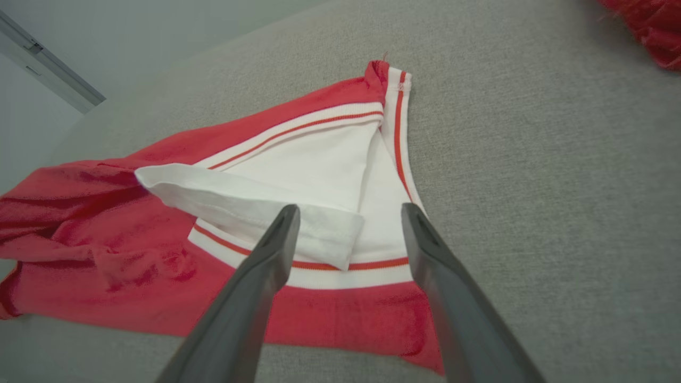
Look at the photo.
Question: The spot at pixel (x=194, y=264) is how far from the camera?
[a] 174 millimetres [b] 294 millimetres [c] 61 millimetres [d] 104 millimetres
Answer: a

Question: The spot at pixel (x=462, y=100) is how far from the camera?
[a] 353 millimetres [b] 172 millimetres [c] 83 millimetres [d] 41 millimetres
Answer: b

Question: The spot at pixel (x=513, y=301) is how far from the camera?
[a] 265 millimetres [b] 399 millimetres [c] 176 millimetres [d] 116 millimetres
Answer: d

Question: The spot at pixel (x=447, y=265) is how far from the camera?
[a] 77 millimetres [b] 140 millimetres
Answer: a

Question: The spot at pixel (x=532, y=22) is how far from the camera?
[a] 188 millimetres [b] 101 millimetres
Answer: a

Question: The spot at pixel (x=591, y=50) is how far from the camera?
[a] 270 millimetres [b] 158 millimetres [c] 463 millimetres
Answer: b

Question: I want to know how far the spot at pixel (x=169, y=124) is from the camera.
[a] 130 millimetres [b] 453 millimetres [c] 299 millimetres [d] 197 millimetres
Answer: c

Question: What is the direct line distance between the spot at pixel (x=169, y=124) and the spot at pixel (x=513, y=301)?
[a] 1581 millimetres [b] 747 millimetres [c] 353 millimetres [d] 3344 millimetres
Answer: c

